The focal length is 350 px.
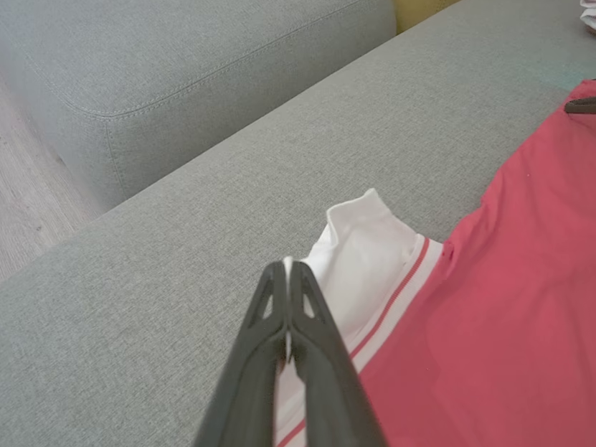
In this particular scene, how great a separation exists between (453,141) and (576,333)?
0.17 metres

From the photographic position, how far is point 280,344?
0.248 ft

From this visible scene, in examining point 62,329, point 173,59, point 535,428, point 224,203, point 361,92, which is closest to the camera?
point 535,428

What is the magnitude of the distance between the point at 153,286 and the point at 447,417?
191mm

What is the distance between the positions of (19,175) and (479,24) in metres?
0.94

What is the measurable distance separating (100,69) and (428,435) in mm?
489

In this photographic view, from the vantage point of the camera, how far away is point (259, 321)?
7.9 cm

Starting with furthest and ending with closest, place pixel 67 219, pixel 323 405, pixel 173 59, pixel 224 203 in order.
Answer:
pixel 67 219 > pixel 173 59 > pixel 224 203 > pixel 323 405

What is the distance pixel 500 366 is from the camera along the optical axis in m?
0.19

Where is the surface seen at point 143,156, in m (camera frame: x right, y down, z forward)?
(-0.187, -0.081, 0.421)

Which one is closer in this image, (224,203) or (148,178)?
(224,203)

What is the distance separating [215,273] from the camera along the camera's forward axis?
0.23 metres

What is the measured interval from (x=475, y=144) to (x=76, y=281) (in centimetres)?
32.5

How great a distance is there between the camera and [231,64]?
1.481 feet

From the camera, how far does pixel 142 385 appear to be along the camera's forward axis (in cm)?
19.1

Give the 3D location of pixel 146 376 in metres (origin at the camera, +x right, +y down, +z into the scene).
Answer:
(-0.088, 0.088, 0.194)

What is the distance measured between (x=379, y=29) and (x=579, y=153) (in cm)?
42.4

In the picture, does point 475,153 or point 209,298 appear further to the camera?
point 475,153

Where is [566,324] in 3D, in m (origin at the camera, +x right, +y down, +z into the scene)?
(0.158, 0.060, 0.204)

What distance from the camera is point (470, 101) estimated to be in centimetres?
32.7

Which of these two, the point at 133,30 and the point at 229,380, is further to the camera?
the point at 133,30

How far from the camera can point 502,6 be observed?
0.46m

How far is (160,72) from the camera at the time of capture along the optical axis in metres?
0.42
